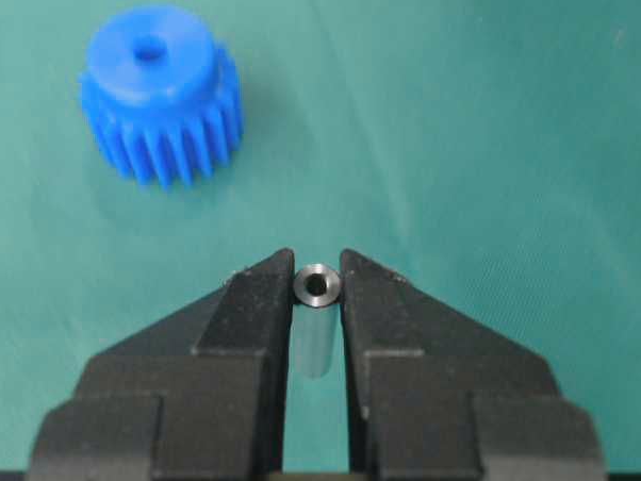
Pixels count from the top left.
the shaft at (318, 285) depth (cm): 14.5
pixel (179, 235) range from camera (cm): 28.0
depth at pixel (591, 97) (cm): 31.9
